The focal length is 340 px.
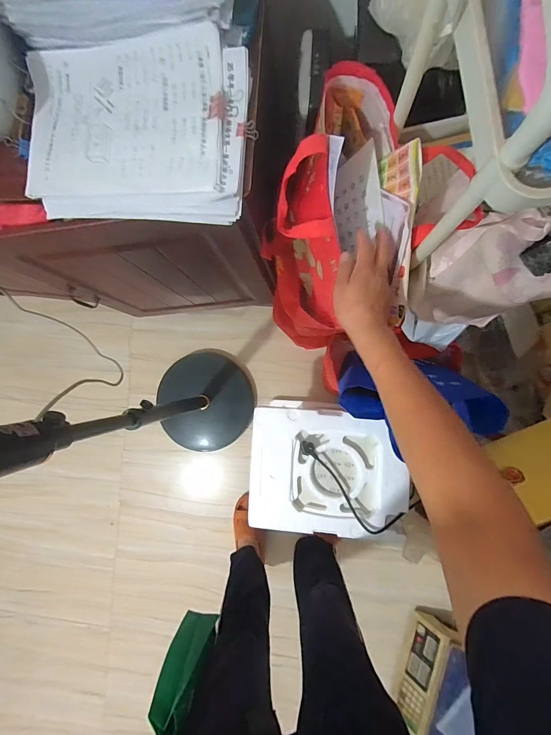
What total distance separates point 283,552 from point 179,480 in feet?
1.52

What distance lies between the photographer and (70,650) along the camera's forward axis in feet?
4.51

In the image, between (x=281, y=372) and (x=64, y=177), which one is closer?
(x=64, y=177)

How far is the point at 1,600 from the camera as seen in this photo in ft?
4.51

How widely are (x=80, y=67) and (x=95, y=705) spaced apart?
2.00 m

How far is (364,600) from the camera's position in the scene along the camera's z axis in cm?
94.2

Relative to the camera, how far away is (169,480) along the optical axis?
49.58 inches

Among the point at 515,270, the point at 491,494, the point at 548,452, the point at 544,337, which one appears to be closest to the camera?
the point at 491,494

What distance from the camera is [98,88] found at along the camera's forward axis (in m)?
0.50

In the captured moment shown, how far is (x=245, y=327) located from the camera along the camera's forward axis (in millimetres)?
1196

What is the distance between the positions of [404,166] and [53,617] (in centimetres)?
192.2

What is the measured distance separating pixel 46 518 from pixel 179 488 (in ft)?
1.84

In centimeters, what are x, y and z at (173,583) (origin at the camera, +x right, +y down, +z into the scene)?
(-38.8, 82.0, 128.3)

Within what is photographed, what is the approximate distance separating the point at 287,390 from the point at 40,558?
1.21 m

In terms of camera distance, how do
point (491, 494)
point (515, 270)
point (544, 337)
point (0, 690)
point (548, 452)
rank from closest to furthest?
point (491, 494), point (515, 270), point (548, 452), point (544, 337), point (0, 690)

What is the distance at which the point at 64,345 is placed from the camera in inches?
58.09

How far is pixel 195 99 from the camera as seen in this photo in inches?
18.97

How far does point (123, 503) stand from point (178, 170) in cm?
115.7

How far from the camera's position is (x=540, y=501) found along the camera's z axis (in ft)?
2.11

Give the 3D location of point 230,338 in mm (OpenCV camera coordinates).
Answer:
(-161, -103, 1199)

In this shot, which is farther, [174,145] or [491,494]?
[174,145]

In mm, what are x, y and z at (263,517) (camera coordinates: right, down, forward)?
(-29, 380, 858)

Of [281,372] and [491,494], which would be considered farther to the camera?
[281,372]
